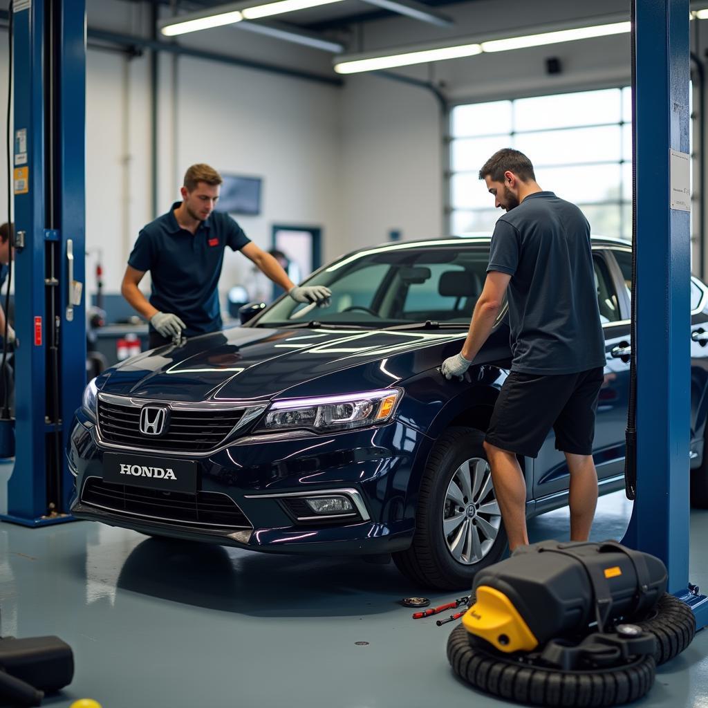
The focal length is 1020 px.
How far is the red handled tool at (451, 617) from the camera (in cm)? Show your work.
Edges: (435, 624), (466, 612)
Physical span parallel to the image plane ≈ 10.9 cm
Span in the image = √((466 - 435)² + (624 - 612)²) = 33 px
Distance from the camera = focal length · physical span / span in the image = 1020 · 10.9 / 33 = 336.9 cm
